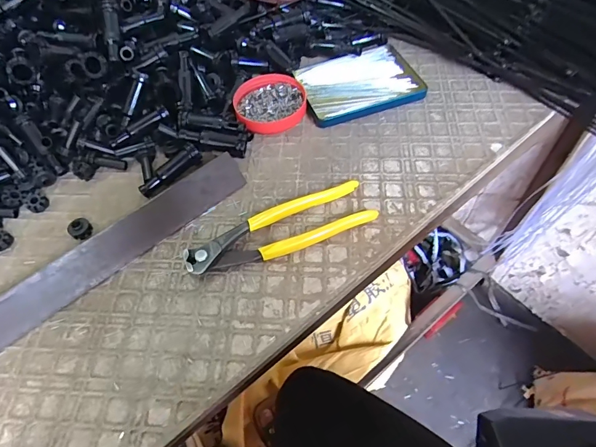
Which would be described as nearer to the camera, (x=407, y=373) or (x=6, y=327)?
(x=6, y=327)

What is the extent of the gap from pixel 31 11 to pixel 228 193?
1.028ft

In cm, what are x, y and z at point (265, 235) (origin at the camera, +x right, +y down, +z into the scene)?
(-2.9, 1.1, 36.8)

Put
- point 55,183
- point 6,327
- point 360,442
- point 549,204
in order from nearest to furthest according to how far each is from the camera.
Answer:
point 6,327, point 55,183, point 360,442, point 549,204

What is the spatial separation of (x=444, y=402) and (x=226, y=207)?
86.8cm

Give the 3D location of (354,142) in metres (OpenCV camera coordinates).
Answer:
(0.058, -0.084, 0.429)

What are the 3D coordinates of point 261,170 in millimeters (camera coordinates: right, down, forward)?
(-36, -53, 414)

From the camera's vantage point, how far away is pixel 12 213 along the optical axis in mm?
399

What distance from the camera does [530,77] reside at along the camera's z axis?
1.594ft

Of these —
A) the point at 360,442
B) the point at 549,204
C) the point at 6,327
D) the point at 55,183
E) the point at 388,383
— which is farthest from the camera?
the point at 388,383

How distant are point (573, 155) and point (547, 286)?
0.41m

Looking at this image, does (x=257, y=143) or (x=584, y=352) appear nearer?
(x=257, y=143)

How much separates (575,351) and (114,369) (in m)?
1.11

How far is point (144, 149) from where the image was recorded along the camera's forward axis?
418 millimetres

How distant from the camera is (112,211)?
15.61 inches

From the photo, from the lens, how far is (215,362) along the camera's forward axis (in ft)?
1.00

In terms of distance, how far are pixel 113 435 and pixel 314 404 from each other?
0.29 m

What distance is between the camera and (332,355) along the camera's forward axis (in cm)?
93.7

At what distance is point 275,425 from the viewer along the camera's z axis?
529mm

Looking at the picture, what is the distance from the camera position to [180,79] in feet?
1.46

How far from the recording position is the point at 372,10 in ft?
1.74

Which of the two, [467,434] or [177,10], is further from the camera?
[467,434]

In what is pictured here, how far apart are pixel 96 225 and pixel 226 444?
2.035 ft
